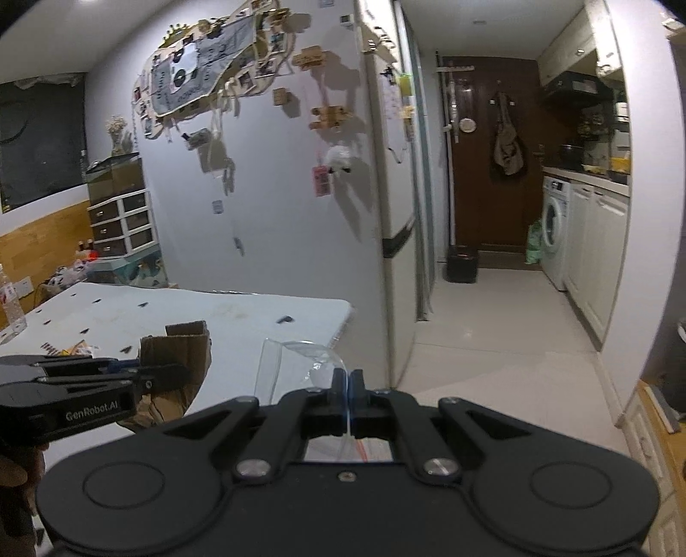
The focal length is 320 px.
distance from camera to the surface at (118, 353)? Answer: approx. 18.5 inches
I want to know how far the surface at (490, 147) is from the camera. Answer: approx. 99.4 inches
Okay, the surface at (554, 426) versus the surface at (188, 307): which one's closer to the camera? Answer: the surface at (188, 307)
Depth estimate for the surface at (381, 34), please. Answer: approx. 35.9 inches
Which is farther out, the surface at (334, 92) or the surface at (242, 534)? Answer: the surface at (334, 92)
